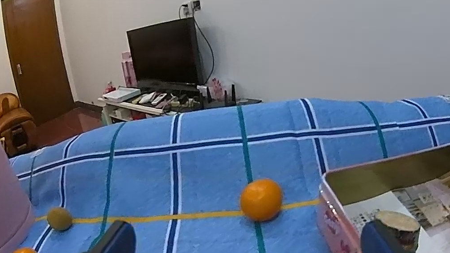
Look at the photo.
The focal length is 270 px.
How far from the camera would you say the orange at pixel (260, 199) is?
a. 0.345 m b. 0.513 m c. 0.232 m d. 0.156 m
c
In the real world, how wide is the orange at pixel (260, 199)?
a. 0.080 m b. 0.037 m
b
